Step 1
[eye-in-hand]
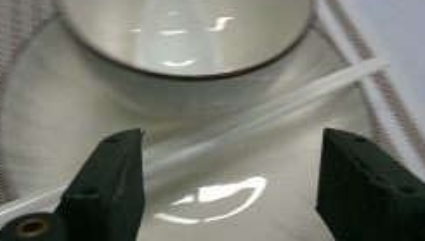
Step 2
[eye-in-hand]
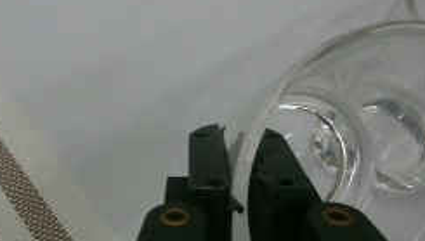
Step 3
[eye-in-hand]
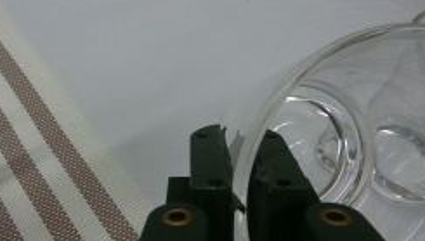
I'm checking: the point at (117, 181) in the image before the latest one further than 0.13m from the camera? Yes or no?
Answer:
Yes.
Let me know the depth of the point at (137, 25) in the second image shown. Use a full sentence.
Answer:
The range from the camera to the point at (137, 25) in the second image shown is 0.221m.
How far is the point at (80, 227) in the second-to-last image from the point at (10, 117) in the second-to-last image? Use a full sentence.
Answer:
From the point at (80, 227) in the second-to-last image to the point at (10, 117) in the second-to-last image it is 0.066m.
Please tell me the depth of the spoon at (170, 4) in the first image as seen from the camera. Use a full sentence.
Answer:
Looking through the camera, the spoon at (170, 4) in the first image is about 0.197m away.
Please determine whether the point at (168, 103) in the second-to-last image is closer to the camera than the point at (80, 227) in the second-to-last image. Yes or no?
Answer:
No.
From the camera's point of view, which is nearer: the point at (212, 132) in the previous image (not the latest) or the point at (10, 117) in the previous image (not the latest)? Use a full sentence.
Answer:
Of the point at (212, 132) in the previous image (not the latest) and the point at (10, 117) in the previous image (not the latest), the shallower in depth is the point at (212, 132) in the previous image (not the latest).
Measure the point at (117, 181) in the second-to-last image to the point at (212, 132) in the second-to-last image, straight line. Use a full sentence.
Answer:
Between the point at (117, 181) in the second-to-last image and the point at (212, 132) in the second-to-last image, the distance is 0.075m.
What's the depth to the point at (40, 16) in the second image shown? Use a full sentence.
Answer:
The photo places the point at (40, 16) in the second image shown at a depth of 0.214m.
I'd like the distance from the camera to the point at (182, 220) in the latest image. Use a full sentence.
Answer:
Judging by eye, the point at (182, 220) in the latest image is 0.073m from the camera.
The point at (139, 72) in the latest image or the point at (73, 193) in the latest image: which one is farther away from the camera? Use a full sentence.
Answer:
Of the two, the point at (139, 72) in the latest image and the point at (73, 193) in the latest image, the farther is the point at (139, 72) in the latest image.
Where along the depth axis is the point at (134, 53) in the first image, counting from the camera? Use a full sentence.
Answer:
Seen from the camera, the point at (134, 53) in the first image lies at a depth of 0.193m.
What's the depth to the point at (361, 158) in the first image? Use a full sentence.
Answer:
The estimated depth of the point at (361, 158) in the first image from the camera is 0.085m.
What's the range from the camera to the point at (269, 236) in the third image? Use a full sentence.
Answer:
The camera depth at the point at (269, 236) in the third image is 0.080m.
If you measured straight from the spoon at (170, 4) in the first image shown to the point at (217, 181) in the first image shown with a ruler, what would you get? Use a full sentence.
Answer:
The vector from the spoon at (170, 4) in the first image shown to the point at (217, 181) in the first image shown has a length of 0.095m.
